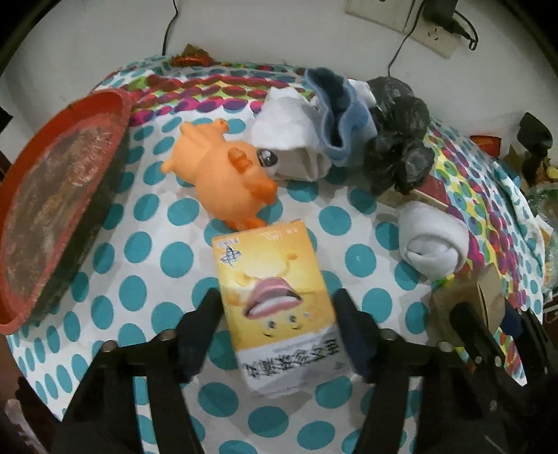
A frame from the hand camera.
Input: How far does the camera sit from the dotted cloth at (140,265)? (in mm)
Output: 126
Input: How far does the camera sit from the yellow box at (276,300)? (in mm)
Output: 98
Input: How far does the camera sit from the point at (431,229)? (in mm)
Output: 108
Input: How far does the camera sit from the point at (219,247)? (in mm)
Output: 106
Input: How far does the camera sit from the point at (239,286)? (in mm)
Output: 100
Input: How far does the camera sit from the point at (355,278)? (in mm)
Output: 137
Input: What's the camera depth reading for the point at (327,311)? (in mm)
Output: 98
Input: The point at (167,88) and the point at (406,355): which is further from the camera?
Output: point at (167,88)
